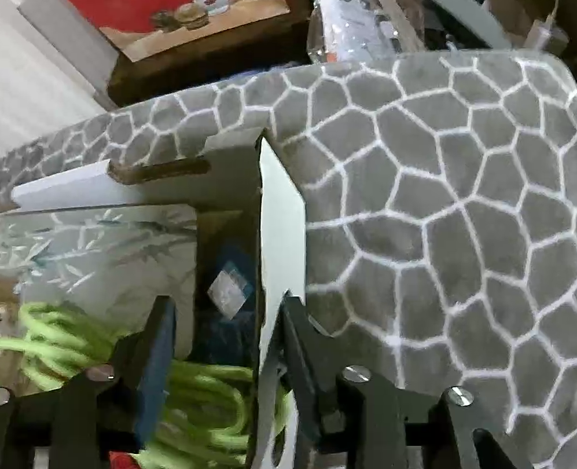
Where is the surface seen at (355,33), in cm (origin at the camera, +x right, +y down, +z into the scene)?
(9.8, -26.0, 41.3)

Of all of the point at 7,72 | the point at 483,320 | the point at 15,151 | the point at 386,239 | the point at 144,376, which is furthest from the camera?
the point at 7,72

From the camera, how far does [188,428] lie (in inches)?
4.54

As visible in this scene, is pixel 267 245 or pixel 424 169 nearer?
pixel 267 245

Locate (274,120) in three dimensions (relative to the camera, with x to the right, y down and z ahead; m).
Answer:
(-0.008, -0.068, 0.208)

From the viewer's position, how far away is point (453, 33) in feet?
1.31

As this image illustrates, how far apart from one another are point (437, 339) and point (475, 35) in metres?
0.43

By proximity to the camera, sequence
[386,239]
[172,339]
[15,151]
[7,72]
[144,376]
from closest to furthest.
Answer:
[144,376] < [172,339] < [386,239] < [15,151] < [7,72]

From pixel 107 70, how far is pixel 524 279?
0.76m

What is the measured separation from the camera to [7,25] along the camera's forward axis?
338 mm

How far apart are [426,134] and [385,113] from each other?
2.7cm

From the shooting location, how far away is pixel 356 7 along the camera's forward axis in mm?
435

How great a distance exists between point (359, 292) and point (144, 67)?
0.61 meters

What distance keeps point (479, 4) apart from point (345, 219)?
1.389 feet

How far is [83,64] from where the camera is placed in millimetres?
554

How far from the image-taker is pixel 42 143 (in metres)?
0.28

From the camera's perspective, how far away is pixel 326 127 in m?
0.20

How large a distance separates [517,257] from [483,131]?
0.07 m

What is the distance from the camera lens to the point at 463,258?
15.3cm

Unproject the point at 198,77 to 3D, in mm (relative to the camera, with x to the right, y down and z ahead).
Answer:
(-160, -292, 599)

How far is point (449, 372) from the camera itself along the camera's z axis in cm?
13.9

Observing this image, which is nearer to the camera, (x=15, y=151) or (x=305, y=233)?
(x=305, y=233)
